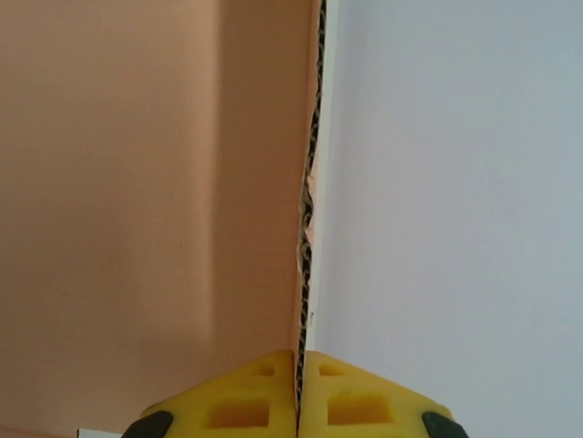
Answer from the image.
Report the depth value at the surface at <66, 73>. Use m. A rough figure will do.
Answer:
Around 0.12 m.
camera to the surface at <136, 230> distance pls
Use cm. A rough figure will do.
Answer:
Around 13 cm.
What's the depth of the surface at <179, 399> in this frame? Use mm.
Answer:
Around 68 mm.
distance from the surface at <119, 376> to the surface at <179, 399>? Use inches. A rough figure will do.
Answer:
Around 3 in.
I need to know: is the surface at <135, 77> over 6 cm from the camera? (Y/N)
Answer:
Y.
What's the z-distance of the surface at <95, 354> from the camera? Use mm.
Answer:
Around 134 mm.
